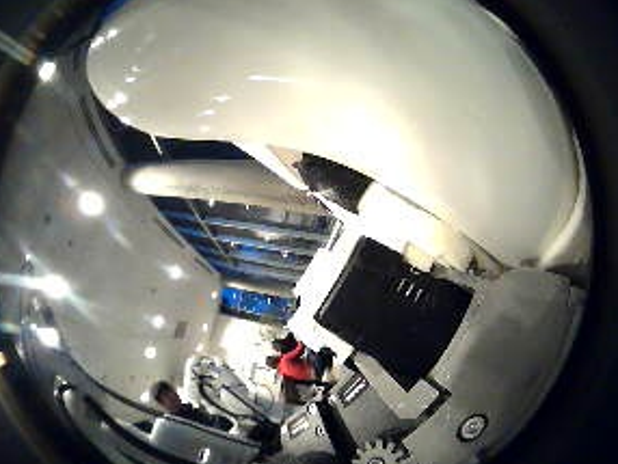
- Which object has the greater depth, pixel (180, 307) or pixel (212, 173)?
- Pixel (180, 307)
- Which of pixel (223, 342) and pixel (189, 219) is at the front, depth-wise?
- Pixel (189, 219)
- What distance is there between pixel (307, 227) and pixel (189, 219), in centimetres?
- 287 cm
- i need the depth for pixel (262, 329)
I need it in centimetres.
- 522 cm
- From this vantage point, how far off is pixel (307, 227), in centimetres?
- 390 cm
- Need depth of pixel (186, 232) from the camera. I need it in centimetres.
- 360 cm
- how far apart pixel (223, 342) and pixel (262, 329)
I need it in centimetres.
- 155 cm
